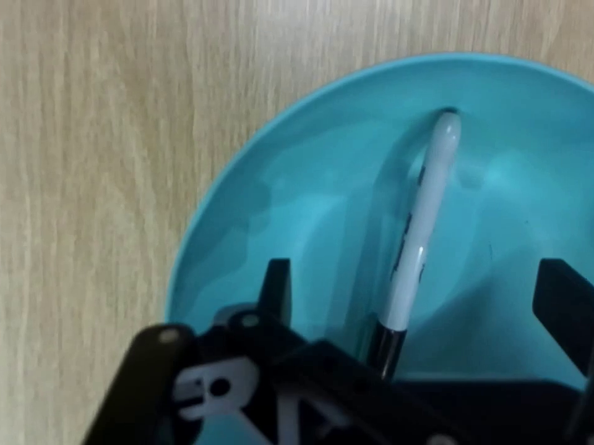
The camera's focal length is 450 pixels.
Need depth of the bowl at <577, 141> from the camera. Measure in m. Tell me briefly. About 0.147m.
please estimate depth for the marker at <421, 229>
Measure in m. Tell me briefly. Looks like 0.162m.
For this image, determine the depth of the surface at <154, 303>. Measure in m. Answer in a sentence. I'd estimate 0.195m.
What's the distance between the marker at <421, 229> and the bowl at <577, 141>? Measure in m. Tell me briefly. Roughly 0.059m.
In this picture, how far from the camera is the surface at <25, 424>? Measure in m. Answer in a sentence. It's about 0.205m away.
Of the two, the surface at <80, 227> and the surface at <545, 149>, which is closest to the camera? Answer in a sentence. The surface at <545, 149> is nearer the lens.
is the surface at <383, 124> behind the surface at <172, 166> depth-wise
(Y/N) N
